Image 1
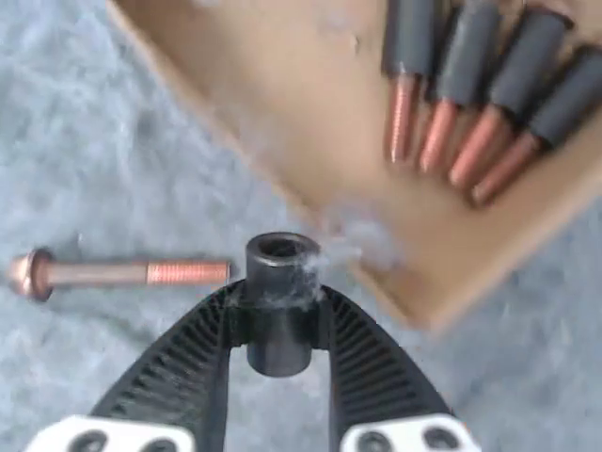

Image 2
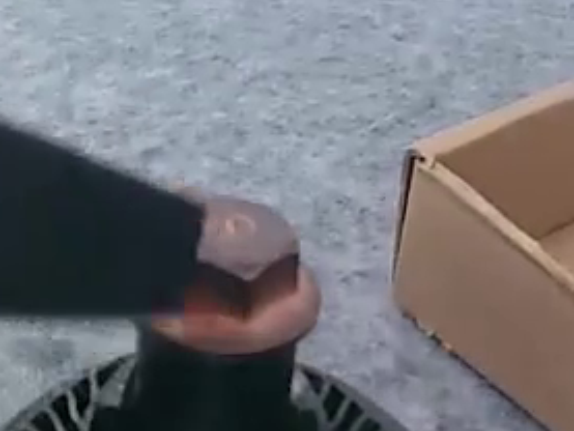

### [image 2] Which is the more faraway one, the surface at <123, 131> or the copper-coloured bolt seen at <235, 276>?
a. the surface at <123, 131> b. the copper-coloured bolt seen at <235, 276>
a

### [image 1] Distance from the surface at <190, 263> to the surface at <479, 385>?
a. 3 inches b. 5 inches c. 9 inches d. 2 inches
b

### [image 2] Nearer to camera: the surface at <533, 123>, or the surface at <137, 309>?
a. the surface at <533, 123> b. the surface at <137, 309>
b

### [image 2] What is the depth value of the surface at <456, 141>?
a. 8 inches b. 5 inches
a

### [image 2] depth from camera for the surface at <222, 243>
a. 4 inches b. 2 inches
a

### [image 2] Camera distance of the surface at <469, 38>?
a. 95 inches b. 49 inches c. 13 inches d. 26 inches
c

